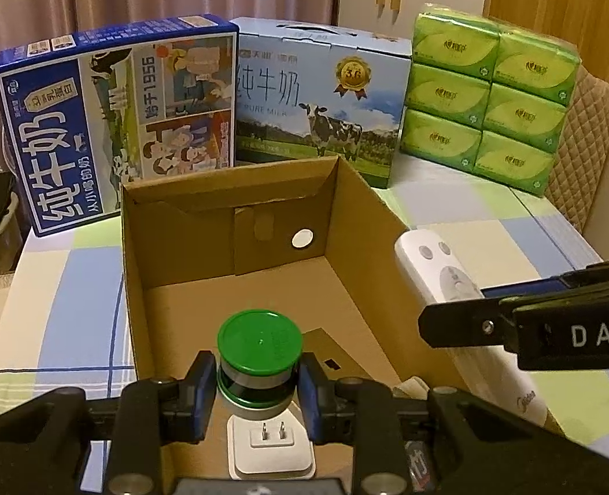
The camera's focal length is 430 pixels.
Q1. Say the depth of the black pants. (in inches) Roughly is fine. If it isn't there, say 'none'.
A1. none

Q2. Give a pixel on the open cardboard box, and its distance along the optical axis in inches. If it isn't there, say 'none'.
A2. (362, 202), 15 in

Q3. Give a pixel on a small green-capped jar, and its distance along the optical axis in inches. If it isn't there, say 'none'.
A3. (259, 353), 5 in

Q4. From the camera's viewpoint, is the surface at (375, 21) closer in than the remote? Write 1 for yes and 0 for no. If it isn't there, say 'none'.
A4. 0

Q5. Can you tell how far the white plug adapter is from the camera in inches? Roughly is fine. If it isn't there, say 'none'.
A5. 11 in

